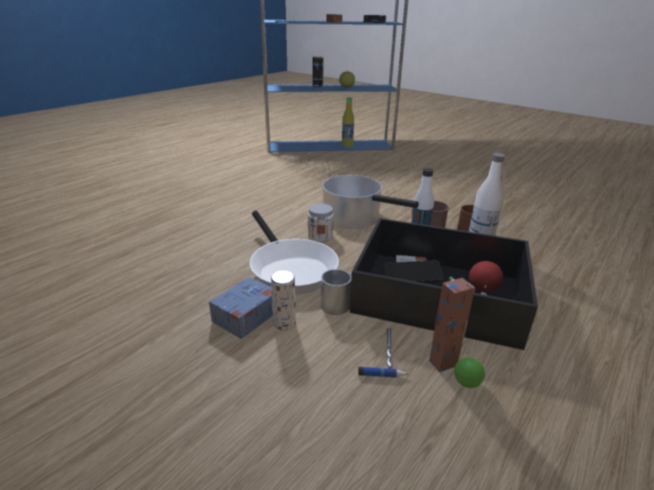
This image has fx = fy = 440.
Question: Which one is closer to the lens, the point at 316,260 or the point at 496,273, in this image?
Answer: point at 496,273

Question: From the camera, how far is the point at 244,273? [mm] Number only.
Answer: 1224

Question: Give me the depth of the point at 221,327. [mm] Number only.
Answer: 1024

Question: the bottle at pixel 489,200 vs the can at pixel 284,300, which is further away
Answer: bottle

